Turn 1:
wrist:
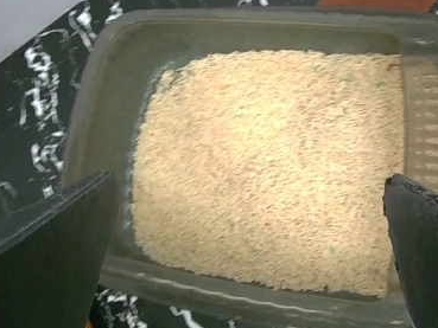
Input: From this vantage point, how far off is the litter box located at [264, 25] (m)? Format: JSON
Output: {"answer_m": 0.394}
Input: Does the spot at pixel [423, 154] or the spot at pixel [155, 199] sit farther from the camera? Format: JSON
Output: {"answer": "spot at pixel [155, 199]"}
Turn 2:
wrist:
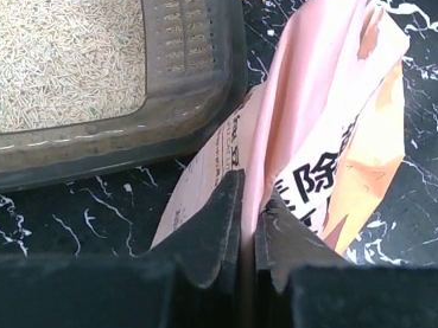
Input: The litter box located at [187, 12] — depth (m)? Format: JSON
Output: {"answer_m": 0.333}
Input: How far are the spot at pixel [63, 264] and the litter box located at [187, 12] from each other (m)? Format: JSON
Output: {"answer_m": 0.320}
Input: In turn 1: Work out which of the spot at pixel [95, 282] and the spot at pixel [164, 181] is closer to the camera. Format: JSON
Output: {"answer": "spot at pixel [95, 282]"}
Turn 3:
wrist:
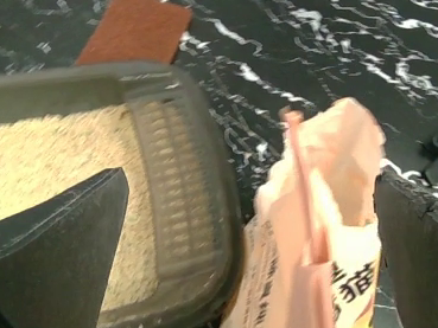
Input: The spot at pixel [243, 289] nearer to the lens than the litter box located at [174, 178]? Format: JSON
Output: {"answer": true}
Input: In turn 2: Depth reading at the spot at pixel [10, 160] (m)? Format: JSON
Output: {"answer_m": 0.297}
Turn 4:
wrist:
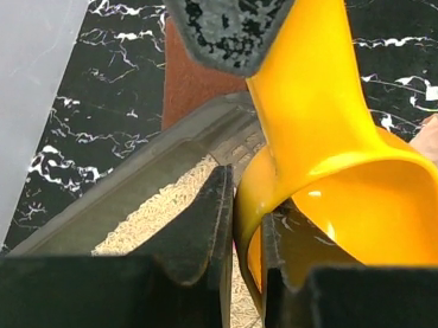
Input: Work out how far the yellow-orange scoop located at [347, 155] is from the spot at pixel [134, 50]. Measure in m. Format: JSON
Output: {"answer_m": 0.491}
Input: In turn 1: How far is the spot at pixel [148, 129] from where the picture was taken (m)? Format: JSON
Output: {"answer_m": 0.488}
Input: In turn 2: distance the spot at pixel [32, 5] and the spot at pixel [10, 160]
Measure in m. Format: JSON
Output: {"answer_m": 0.160}
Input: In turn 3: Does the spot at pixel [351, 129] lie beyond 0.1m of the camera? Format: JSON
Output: {"answer": true}
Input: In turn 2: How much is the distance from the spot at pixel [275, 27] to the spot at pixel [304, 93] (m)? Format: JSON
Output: {"answer_m": 0.304}
